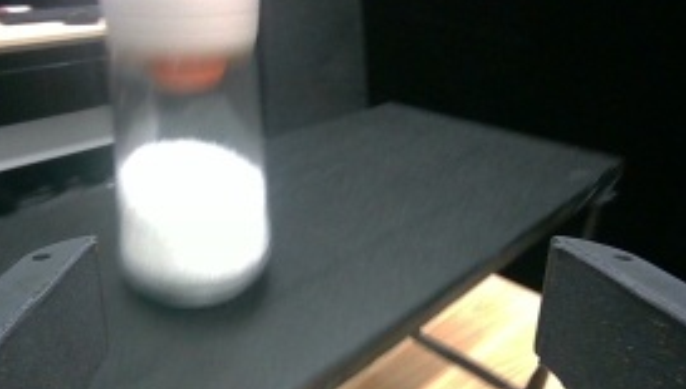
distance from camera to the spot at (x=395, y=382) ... 44.6 centimeters
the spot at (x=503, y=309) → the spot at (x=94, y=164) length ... 220.3 centimeters
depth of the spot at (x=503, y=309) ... 55.7 centimeters
